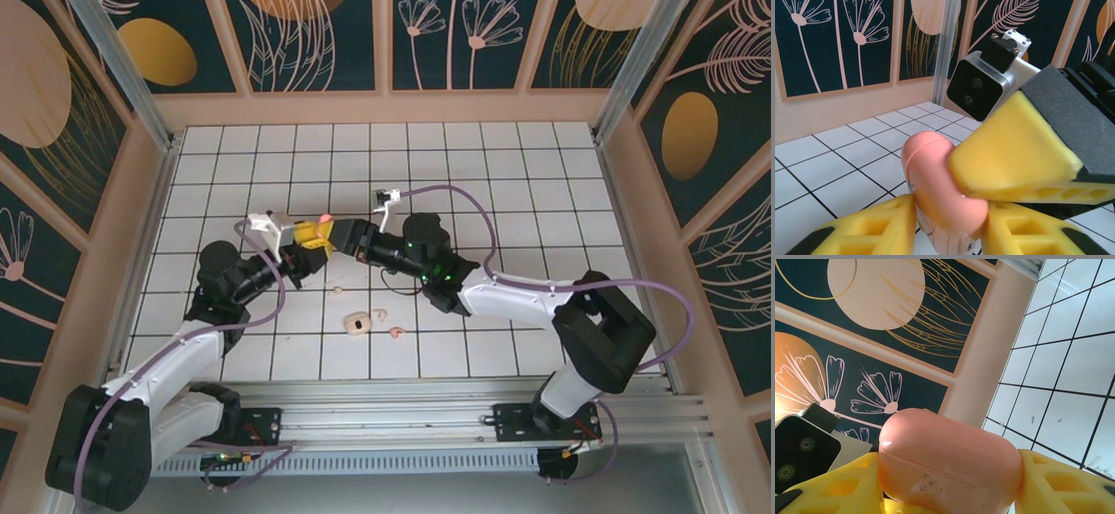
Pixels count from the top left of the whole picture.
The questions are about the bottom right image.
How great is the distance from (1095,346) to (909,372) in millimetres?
435

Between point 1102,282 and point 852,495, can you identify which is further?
point 1102,282

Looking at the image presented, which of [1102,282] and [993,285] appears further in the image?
[993,285]

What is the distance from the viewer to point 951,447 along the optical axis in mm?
77

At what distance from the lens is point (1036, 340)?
1.600 ft

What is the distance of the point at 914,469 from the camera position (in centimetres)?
7.8

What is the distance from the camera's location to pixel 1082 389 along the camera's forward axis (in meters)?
0.324

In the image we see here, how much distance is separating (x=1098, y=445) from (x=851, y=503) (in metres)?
0.316

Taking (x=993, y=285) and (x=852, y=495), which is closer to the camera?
(x=852, y=495)

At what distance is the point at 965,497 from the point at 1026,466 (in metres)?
0.025

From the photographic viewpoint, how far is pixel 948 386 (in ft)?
2.067

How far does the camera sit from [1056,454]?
0.327 meters

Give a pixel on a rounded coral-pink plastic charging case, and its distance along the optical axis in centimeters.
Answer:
[950,452], 7.6 centimeters

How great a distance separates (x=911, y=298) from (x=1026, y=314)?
12.58 inches

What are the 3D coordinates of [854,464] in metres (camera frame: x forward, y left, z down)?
(0.080, 0.035, 0.029)

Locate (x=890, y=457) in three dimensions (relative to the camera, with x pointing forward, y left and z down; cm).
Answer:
(7.9, 2.0, 2.6)

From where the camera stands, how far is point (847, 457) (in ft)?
0.490

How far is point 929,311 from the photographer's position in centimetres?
60.1
